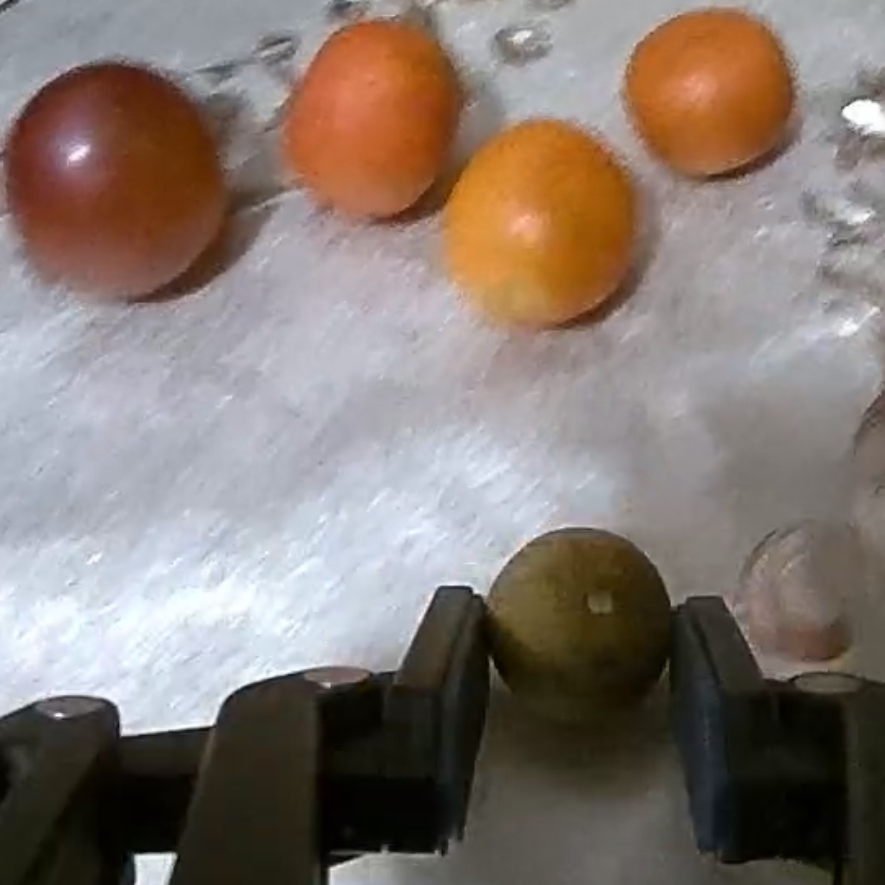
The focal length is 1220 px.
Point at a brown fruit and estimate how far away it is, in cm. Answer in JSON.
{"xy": [579, 624], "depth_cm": 14.0}
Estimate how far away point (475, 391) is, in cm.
19.7
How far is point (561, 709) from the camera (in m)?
0.141
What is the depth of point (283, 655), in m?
0.173
